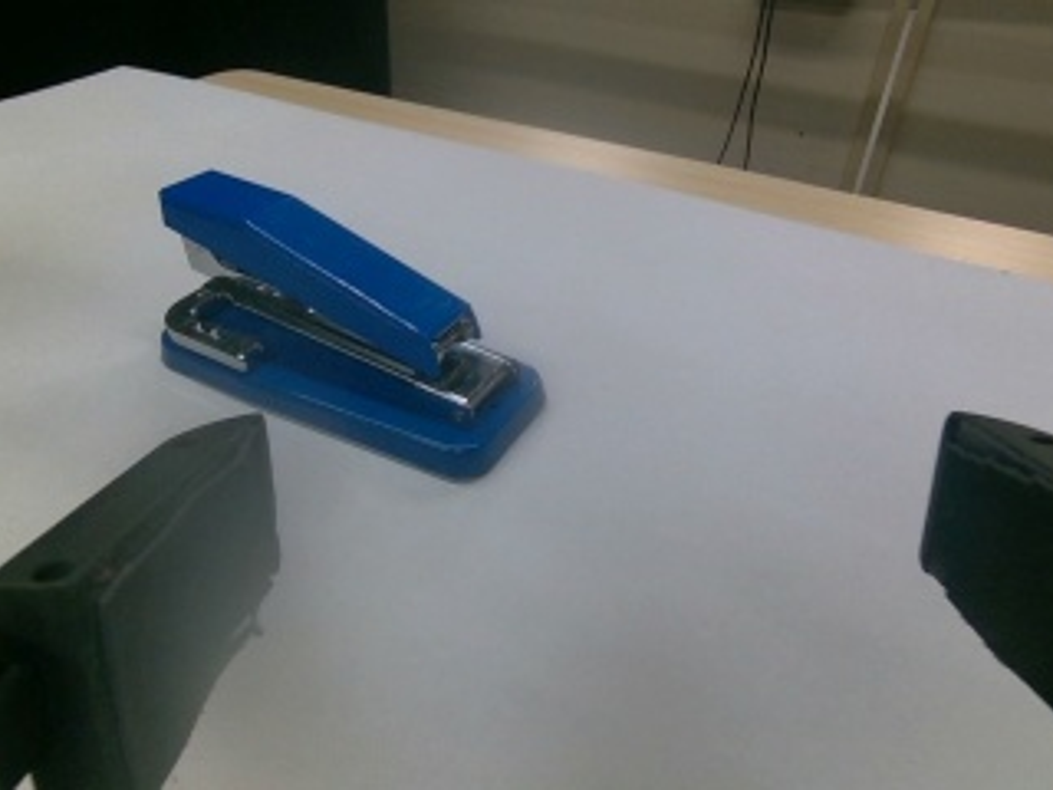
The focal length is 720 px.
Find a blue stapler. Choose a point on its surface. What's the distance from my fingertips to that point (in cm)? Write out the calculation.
Where the fingertips would meet: pixel (591, 449), depth ~ 11.2 cm
Blue stapler: pixel (317, 330), depth ~ 22.8 cm
Ahead = object depth - fingertip depth = 22.8 - 11.2 = 11.6 cm
Right of the fingertips ~ -7.8 cm
Down from the fingertips ~ -2.9 cm
Straight-line distance = sqrt(ahead**2 + right**2 + down**2) = sqrt(11.6**2 + (-7.8)**2 + (-2.9)**2) = 14.3 cm
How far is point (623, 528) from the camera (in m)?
0.196
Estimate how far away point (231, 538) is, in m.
0.079
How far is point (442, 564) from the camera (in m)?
0.186
